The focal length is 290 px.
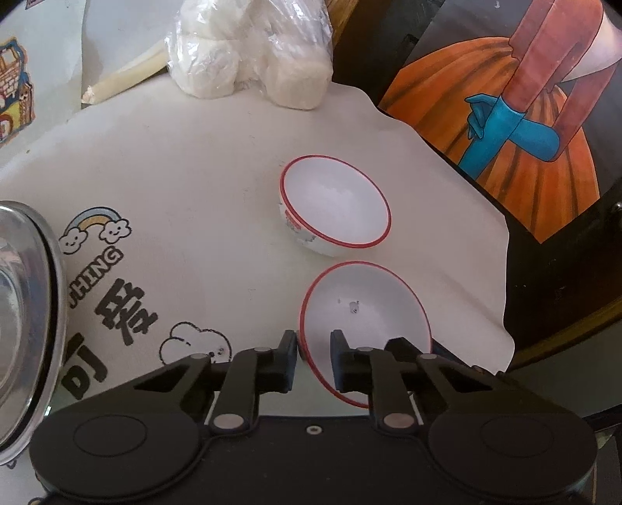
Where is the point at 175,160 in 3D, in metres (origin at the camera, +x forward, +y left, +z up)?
(0.213, 0.116, 0.091)

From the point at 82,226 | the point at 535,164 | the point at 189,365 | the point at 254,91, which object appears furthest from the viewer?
the point at 535,164

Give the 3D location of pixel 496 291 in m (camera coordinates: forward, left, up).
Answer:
(0.293, -0.214, -0.026)

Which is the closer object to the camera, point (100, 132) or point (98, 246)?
point (98, 246)

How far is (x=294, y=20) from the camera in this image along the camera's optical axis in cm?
21.2

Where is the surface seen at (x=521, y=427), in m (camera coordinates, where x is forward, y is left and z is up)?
(0.048, -0.049, -0.037)

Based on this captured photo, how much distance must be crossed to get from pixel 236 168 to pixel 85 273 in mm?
148

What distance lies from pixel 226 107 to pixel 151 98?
8.6cm

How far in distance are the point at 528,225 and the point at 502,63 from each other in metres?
0.443

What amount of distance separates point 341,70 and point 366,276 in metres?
0.515

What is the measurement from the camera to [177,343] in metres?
0.151

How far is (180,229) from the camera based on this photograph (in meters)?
0.186

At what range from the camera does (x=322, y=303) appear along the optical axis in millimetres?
176

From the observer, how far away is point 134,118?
216 millimetres

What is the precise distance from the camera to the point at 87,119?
19.1 cm

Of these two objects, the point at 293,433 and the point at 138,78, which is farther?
the point at 138,78

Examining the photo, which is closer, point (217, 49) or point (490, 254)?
point (217, 49)

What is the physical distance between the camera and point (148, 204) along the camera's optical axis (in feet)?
0.606

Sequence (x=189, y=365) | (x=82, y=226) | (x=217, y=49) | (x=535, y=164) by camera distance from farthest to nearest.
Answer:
(x=535, y=164), (x=217, y=49), (x=82, y=226), (x=189, y=365)

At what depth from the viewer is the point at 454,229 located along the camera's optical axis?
1.034ft

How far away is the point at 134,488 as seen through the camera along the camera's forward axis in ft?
0.109

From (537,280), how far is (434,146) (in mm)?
537

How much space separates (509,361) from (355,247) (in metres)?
0.205
